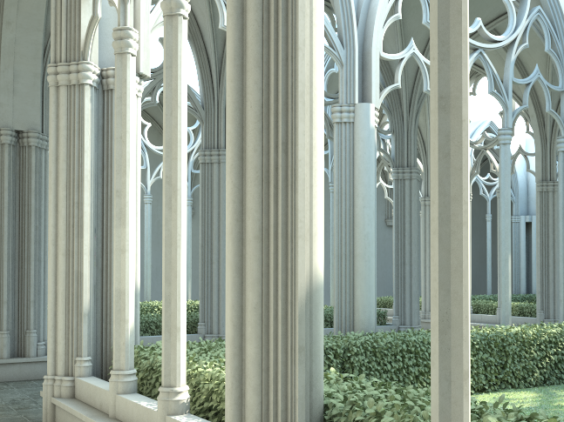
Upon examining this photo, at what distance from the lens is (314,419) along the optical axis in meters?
4.81

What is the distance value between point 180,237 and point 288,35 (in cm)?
218

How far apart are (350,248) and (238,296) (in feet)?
19.8

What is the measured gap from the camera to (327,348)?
926 cm

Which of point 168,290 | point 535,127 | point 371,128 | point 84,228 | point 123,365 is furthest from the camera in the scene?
point 535,127

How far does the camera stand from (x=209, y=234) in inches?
576

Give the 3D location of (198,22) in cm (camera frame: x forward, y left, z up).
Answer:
(1483, 156, 353)

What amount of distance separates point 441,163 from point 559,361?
9011 mm

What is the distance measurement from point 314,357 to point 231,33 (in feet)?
6.81

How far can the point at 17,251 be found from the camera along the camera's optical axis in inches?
509

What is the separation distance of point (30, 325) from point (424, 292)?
43.8 ft

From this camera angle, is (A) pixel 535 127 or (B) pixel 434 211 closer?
(B) pixel 434 211

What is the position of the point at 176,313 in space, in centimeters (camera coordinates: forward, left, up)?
(623, 85, -83)

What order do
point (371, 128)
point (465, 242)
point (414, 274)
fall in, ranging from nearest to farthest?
1. point (465, 242)
2. point (371, 128)
3. point (414, 274)

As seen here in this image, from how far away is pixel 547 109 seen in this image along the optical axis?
42.2 feet

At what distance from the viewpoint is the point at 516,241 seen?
30.5 m

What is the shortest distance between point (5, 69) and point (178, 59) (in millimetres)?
7516

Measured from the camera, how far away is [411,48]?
11.5 m

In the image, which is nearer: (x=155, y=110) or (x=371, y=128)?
(x=371, y=128)

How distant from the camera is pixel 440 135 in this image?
3439mm

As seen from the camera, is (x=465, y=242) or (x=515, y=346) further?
(x=515, y=346)

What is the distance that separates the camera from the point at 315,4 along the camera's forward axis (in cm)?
502

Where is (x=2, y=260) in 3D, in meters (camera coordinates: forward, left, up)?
(12.63, 4.48, -0.81)
